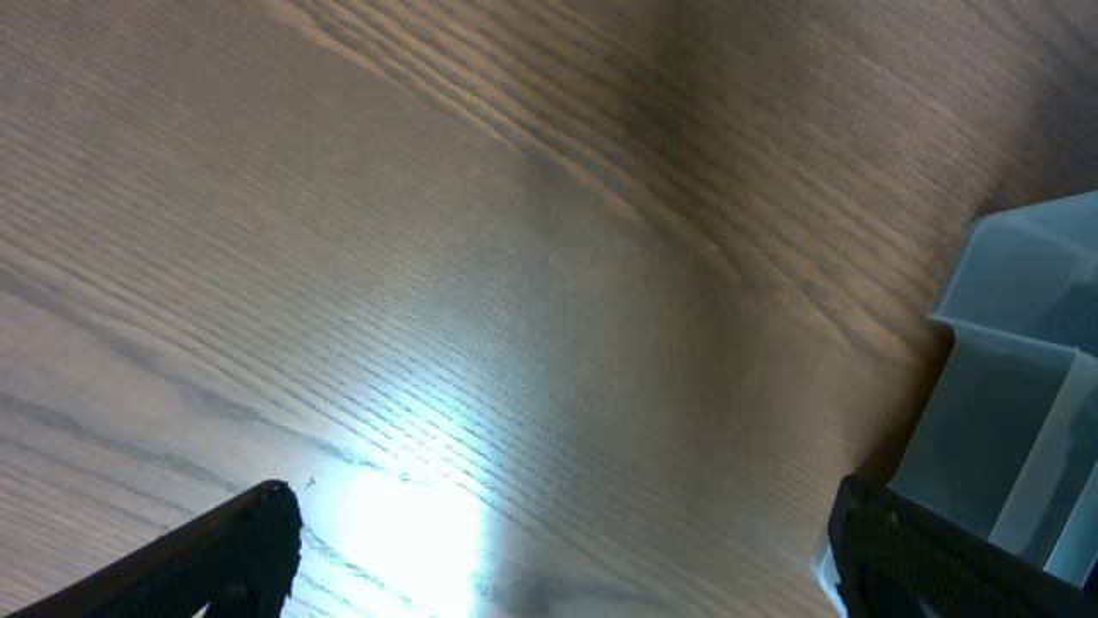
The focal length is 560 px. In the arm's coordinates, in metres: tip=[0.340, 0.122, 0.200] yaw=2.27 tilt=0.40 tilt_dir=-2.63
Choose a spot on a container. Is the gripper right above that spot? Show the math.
Container: at (1030, 378)
Where the gripper would land: (521, 346)
Error right in the picture ≈ 0.239 m
Error up in the picture ≈ -0.008 m
Picture right, in the arm's axes = (cos(yaw), sin(yaw)) = (cos(2.27), sin(2.27)) = (-0.644, 0.765)
Picture up, in the arm's axes = (-sin(yaw), cos(yaw)) = (-0.765, -0.644)
Move = error right × picture right + error up × picture up = 0.239 × (-0.644, 0.765) + (-0.008) × (-0.765, -0.644) = (-0.148, 0.188) m
Goal = tip + move = (0.340, 0.122) + (-0.148, 0.188) = (0.192, 0.310) m
Distance to move = √((-0.148)² + 0.188²) = 0.239 m
Lined up (within 0.02 m)? 0.239 ≥ 0.02, so no
